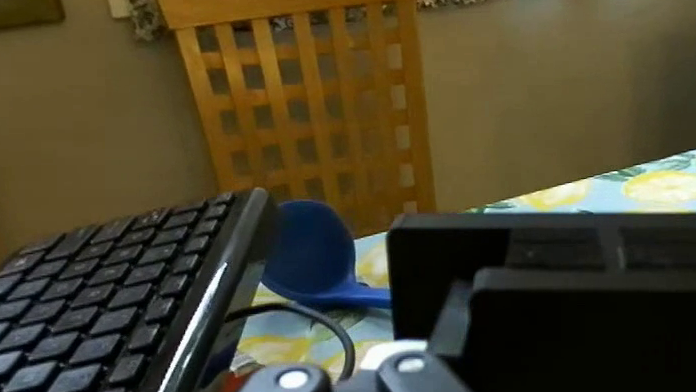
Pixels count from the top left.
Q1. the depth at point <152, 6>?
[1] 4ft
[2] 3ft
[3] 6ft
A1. 1

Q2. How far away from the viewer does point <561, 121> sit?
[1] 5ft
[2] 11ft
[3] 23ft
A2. 1

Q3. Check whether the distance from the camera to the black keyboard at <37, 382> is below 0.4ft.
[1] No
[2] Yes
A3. 1

